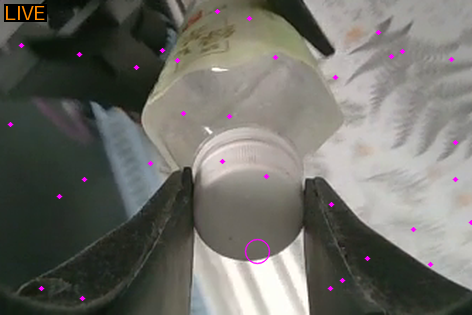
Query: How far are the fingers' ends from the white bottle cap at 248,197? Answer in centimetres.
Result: 1.4 cm.
